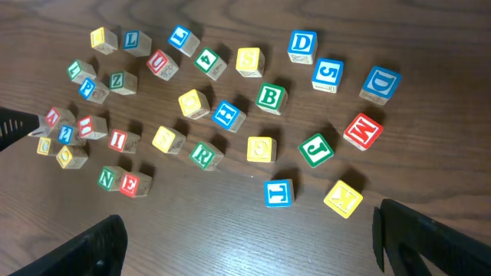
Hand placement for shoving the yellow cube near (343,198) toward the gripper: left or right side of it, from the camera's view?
right
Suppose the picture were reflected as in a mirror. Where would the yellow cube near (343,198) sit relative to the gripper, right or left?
left
